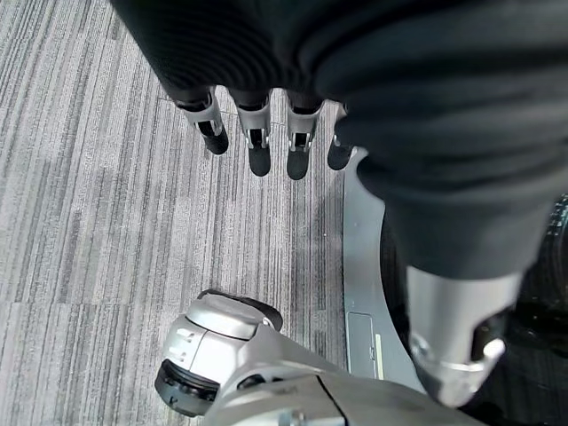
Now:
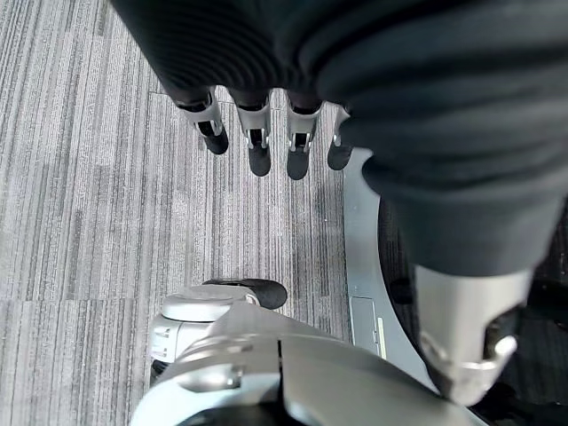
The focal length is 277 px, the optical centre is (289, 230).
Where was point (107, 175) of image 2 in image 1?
[110, 177]
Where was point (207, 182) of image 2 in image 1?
[210, 190]
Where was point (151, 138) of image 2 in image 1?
[157, 144]
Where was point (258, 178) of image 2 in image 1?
[261, 189]
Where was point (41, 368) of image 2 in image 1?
[26, 374]
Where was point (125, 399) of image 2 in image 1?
[113, 411]
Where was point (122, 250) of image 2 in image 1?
[120, 254]
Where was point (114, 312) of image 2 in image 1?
[107, 318]
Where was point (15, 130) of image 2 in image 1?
[18, 125]
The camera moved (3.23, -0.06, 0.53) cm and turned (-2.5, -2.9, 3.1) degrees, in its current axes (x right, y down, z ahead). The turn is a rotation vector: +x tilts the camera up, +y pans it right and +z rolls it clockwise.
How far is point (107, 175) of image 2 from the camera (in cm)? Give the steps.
Match in image 1: (110, 177)
Lens distortion: small
Corrected for the turn = (110, 177) rotated by (2.5, 2.9, -3.1) degrees = (125, 175)
Shift in x = 125 - 107 = 18 px
Pixels from centre = 125 - 289 = -164 px
Depth = (focal length · move right - pixels from centre · move ahead) / shift = (277 · 3.23 - (-164) · 0.53) / 18 = (894.71 - (-86.92)) / 18 = 981.63 / 18 = 54.5 cm
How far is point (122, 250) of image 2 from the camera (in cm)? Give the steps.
Match in image 1: (120, 254)
Lens distortion: small
Corrected for the turn = (120, 254) rotated by (2.5, 2.9, -3.1) degrees = (140, 250)
Shift in x = 140 - 122 = 18 px
Pixels from centre = 140 - 289 = -149 px
Depth = (focal length · move right - pixels from centre · move ahead) / shift = (277 · 3.23 - (-149) · 0.53) / 18 = (894.71 - (-78.97)) / 18 = 973.68 / 18 = 54.1 cm
